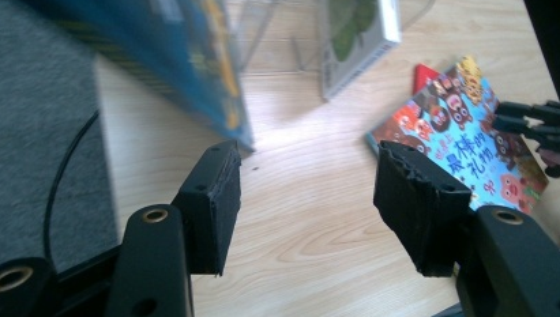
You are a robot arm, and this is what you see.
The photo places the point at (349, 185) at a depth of 37 cm.
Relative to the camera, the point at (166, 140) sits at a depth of 30 cm.
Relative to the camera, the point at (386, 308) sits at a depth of 35 cm.
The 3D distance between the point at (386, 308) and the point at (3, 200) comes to 92 cm.
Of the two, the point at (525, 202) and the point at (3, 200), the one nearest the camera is the point at (525, 202).
